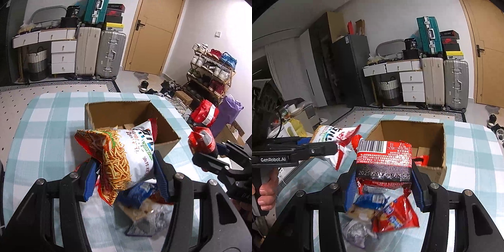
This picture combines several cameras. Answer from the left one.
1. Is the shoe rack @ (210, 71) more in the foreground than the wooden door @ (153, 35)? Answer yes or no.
Yes.
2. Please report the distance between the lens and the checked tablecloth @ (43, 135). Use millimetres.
314 mm.
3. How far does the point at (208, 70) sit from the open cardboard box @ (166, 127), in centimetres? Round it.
168 cm.
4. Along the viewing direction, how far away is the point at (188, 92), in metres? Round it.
1.82 m.
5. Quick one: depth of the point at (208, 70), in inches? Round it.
51 in.
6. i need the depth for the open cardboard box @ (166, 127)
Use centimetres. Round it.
32 cm.
